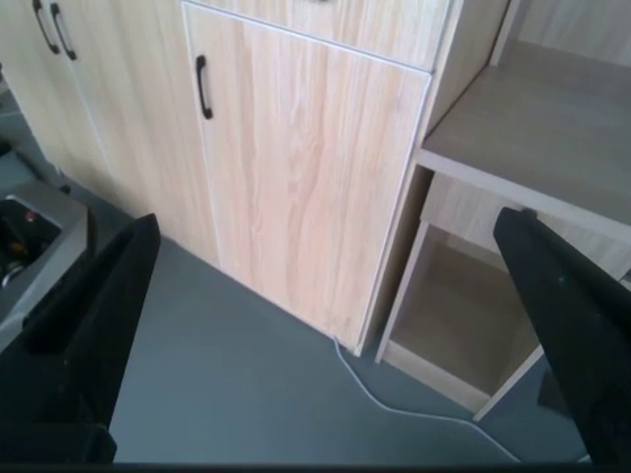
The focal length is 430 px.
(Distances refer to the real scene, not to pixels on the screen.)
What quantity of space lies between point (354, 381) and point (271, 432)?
0.24 meters

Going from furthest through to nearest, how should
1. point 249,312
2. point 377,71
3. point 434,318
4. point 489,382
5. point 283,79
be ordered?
point 249,312 > point 434,318 > point 489,382 > point 283,79 > point 377,71

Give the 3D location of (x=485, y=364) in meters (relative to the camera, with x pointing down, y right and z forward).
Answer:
(0.304, 0.402, 1.040)

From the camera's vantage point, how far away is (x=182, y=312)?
1200mm

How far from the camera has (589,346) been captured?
94 millimetres

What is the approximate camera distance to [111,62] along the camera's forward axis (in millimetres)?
898

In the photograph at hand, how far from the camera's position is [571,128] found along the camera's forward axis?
70.2 centimetres

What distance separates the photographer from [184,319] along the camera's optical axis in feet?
3.89

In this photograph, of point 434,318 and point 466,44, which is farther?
point 434,318

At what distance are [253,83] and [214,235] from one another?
0.48 meters

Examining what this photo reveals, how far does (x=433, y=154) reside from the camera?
2.110ft

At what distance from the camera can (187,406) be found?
1036 mm

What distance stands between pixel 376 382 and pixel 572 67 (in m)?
0.81

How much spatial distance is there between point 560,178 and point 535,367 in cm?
71.7

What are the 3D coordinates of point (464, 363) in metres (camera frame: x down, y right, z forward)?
(0.302, 0.354, 1.042)

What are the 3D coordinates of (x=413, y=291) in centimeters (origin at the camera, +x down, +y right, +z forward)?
(12.9, 22.9, 102.3)

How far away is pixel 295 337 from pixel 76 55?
2.852 ft

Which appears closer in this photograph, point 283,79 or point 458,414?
point 283,79

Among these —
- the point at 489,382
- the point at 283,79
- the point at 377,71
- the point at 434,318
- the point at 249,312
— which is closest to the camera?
the point at 377,71

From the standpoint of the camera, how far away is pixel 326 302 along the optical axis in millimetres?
1028

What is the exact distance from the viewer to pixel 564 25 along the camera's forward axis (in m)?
0.85

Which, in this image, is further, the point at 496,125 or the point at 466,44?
the point at 496,125

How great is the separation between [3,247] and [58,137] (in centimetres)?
36.7
